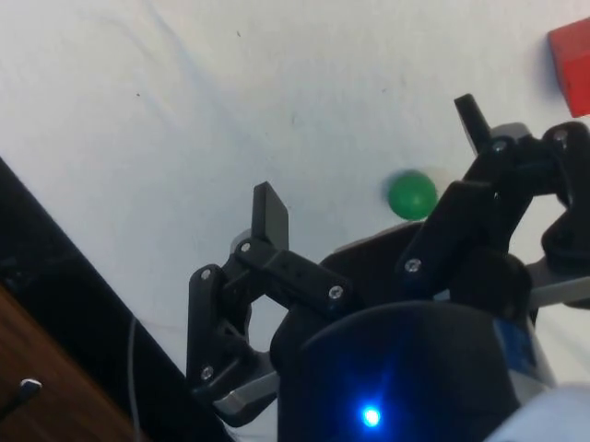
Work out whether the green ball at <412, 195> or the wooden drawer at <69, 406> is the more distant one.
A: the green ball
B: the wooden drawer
B: the wooden drawer
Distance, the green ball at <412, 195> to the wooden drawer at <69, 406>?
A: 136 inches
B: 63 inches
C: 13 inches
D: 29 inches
D: 29 inches
